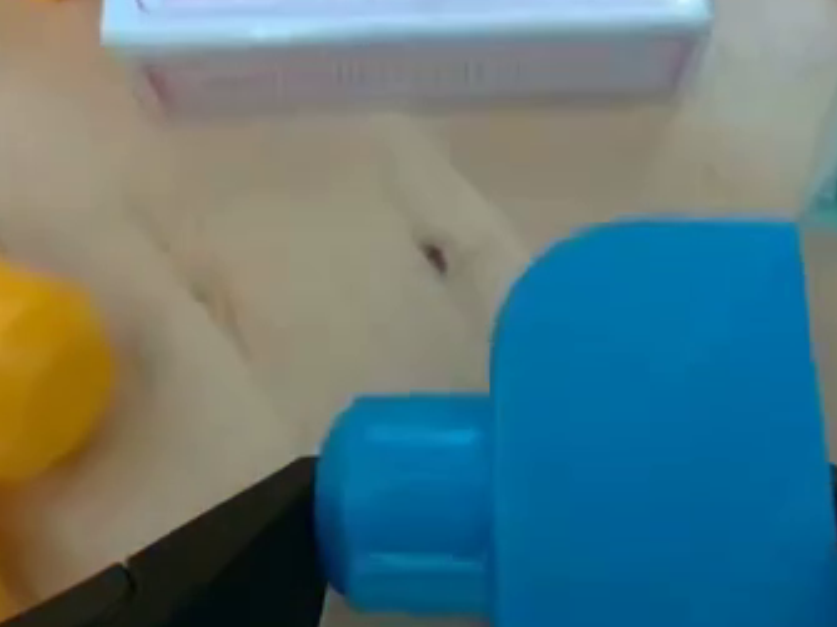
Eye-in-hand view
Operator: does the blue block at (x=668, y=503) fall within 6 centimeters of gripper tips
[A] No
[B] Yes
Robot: B
